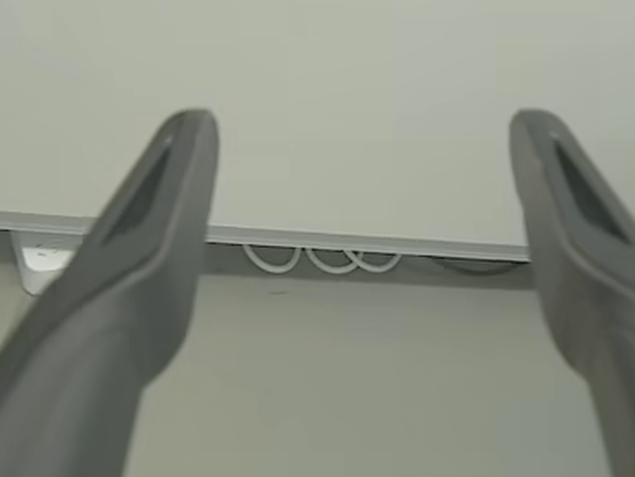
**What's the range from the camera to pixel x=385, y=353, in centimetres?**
80.8 centimetres

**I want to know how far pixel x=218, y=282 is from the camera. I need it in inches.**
33.2 inches

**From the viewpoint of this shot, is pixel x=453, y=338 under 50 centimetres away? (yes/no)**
No

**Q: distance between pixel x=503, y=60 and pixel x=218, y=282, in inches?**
14.4 inches

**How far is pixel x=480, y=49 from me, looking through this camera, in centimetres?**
67.4 centimetres

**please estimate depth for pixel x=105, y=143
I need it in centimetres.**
71.2 centimetres

